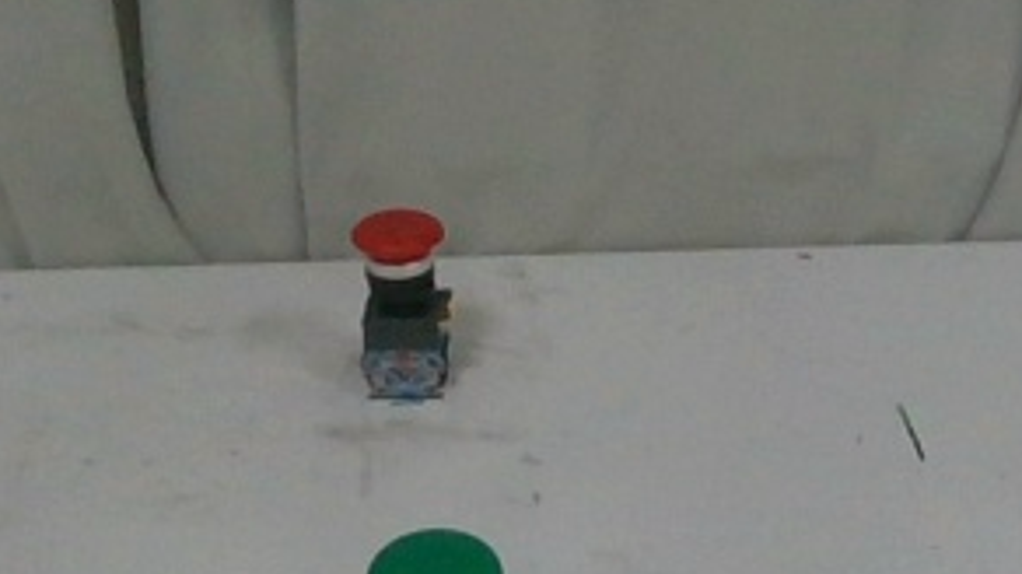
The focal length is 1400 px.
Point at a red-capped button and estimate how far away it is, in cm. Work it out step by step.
Position in the image: (390, 239)
Endpoints: (351, 238), (442, 238)
Apparent size = 442 - 351 = 91 px
Physical size ≈ 3.7 cm
Distance from the camera = focal length * physical size / apparent size = 1400 * 3.7 / 91 = 56.9 cm
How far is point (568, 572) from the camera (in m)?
0.498
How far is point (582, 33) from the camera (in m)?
0.621
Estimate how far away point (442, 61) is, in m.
0.628
